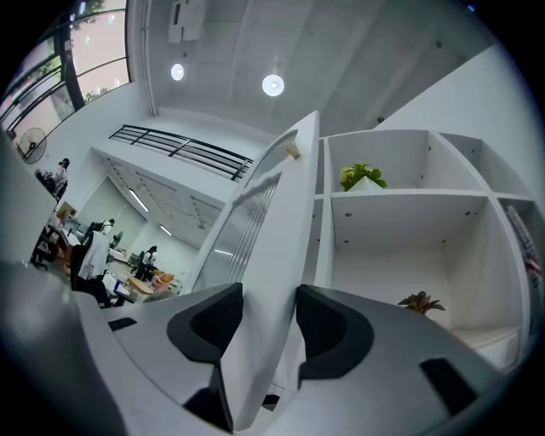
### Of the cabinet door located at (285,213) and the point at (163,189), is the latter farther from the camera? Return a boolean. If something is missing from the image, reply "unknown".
True

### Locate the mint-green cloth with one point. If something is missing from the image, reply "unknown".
unknown

